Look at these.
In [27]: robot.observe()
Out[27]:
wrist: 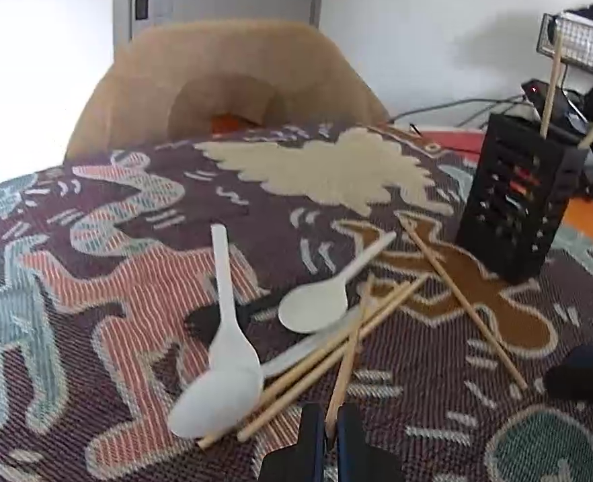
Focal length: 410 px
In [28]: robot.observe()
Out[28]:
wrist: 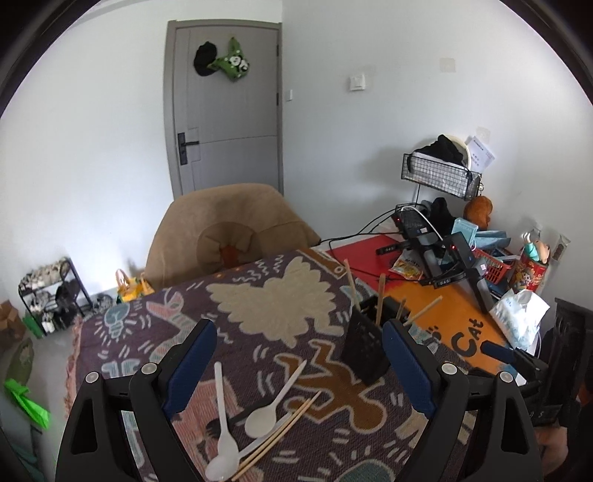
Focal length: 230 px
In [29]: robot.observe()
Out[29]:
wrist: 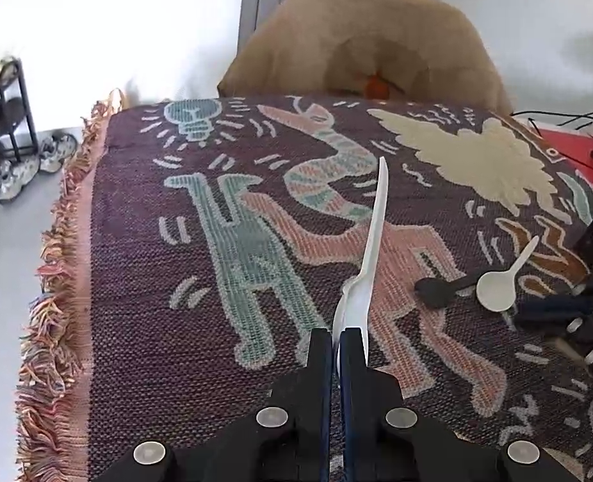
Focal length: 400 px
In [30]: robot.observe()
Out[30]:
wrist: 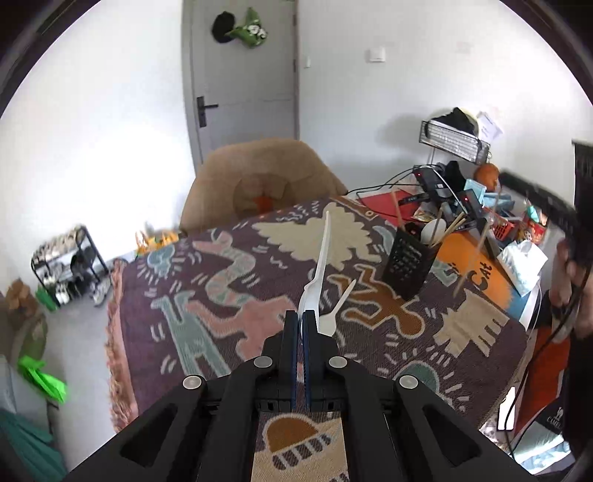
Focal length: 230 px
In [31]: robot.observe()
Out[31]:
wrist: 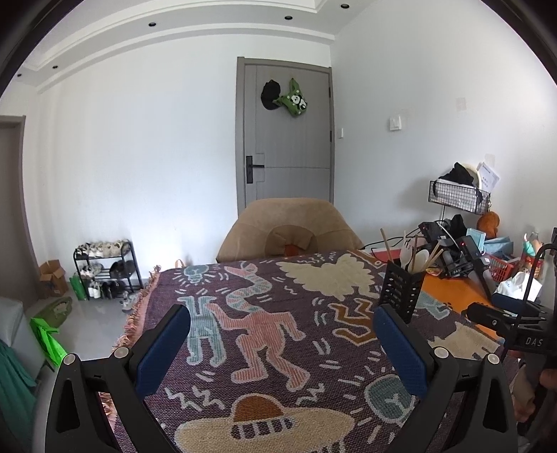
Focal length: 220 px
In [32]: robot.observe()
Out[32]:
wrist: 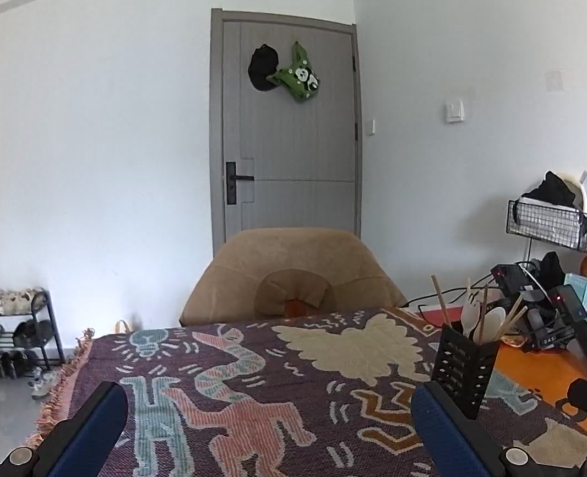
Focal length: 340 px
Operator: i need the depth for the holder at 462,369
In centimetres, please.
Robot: That's 36.0 centimeters.
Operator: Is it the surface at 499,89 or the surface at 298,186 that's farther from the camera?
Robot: The surface at 298,186, by depth.
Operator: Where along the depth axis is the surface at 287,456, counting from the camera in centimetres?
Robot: Estimated at 32.4 centimeters.
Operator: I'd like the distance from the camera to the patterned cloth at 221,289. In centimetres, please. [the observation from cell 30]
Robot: Somewhere near 41.7 centimeters.
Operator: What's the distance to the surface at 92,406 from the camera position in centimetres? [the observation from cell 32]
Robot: Estimated at 8.1 centimeters.
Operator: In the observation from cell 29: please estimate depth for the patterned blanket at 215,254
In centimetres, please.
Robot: It's about 32.1 centimeters away.
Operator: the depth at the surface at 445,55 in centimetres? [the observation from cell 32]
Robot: It's about 118.7 centimeters away.
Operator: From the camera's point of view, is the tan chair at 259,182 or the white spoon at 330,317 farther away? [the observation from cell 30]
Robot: The tan chair, by depth.
